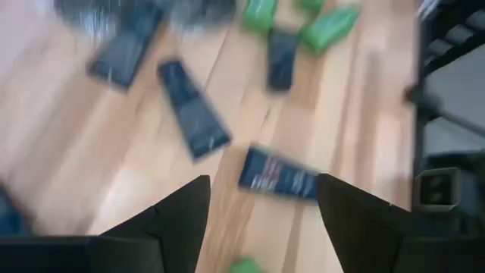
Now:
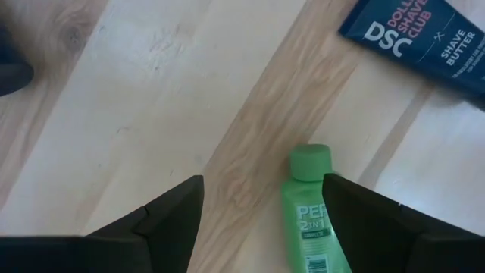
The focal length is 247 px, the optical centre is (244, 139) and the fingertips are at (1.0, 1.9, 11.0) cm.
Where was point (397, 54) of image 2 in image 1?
[273, 188]
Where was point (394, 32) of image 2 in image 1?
[267, 177]
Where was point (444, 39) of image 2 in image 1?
[291, 176]
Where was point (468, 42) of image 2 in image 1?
[303, 176]
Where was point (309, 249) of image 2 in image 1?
out of view
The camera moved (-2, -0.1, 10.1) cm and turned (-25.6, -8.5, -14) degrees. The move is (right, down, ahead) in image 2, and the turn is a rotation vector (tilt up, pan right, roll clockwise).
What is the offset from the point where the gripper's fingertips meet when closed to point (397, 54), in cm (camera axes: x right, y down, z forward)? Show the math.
Match in image 1: (273, 188)
Lens distortion: small
Corrected for the turn = (273, 188) rotated by (25.6, 8.5, 14) degrees = (312, 87)
Shift in x = 312 − 397 = -85 px
Pixels from centre = 312 − 244 = 68 px
Depth = (focal length × move right − pixels from centre × move ahead) / shift = (247 × (-2) − 68 × 10.1) / (-85) = (-494 − 686.8) / (-85) = -1180.8 / (-85) = 13.9 cm
Right of the camera ≈ 8.8 cm
Down from the camera ≈ -4.8 cm
From the fingertips = (right, down, depth) − fingertips = (8.8, -4.8, 13.9) − (1.0, 1.9, 11.0) = (7.8, -6.7, 2.9) cm
Between the fingers? no
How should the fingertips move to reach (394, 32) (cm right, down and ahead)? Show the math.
Match in image 1: (267, 177)
Lens distortion: small
Corrected for the turn = (267, 177) rotated by (25.6, 8.5, 14) degrees = (310, 74)
Shift in x = 310 − 394 = -84 px
Pixels from centre = 310 − 244 = 66 px
Depth = (focal length × move right − pixels from centre × move ahead) / shift = (247 × (-2) − 66 × 10.1) / (-84) = (-494 − 666.6) / (-84) = -1160.6 / (-84) = 13.8 cm
Right of the camera = (x − centre x) × depth / focal length = (394 − 244) × 13.8 / 247 = 8.4 cm
Down from the camera = (y − centre y) × depth / focal length = (32 − 139) × 13.8 / 247 = -6.0 cm
From the fingertips = (right, down, depth) − fingertips = (8.4, -6.0, 13.8) − (1.0, 1.9, 11.0) = (7.4, -7.9, 2.8) cm
Between the fingers? no
